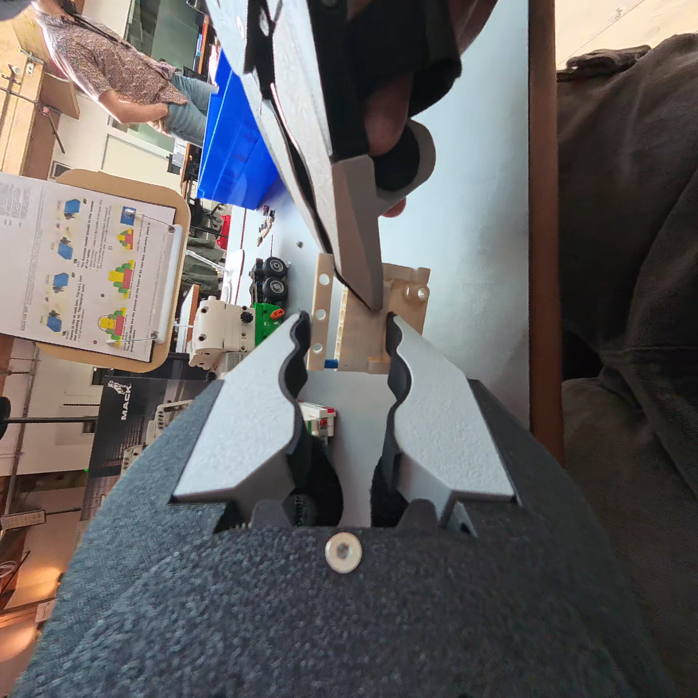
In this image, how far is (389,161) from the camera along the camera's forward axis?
0.116 meters

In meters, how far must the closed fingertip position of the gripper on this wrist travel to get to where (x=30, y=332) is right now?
0.691

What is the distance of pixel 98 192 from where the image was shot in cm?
52.2

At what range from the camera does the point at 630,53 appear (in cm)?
21.5

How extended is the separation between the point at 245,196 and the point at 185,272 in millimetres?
3365

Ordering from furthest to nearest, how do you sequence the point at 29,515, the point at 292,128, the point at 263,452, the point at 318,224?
the point at 29,515, the point at 318,224, the point at 292,128, the point at 263,452

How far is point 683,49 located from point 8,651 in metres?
8.012

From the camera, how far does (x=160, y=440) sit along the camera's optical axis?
7.4 centimetres

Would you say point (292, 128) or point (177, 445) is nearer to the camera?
point (177, 445)

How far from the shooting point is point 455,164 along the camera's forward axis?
175mm

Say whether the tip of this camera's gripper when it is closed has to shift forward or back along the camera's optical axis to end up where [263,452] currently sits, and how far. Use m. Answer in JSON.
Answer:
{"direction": "back", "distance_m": 0.082}

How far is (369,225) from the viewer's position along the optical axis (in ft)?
0.373

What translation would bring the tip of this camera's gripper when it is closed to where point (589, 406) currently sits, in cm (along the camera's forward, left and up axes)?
(8.1, -19.3, -6.0)

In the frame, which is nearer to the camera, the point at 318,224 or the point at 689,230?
the point at 318,224

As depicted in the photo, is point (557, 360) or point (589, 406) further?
point (589, 406)

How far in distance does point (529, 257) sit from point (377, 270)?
0.070m

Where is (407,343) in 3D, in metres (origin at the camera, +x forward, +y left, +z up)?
(0.113, -0.022, 0.002)

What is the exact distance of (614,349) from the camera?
0.742 ft

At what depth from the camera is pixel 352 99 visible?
0.090 m

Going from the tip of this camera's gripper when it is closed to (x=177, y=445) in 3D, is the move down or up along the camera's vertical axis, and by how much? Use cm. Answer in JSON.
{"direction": "down", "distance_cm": 3.8}

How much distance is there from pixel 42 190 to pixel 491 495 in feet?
2.611

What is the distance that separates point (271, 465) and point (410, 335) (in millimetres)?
72

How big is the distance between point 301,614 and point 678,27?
46.88 inches

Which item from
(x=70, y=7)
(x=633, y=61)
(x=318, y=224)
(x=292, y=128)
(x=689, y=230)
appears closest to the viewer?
(x=292, y=128)

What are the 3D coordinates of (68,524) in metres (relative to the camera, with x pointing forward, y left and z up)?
(4.983, 4.766, -2.979)

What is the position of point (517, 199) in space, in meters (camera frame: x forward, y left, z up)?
(0.140, -0.081, 0.072)

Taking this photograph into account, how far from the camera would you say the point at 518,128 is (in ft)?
0.473
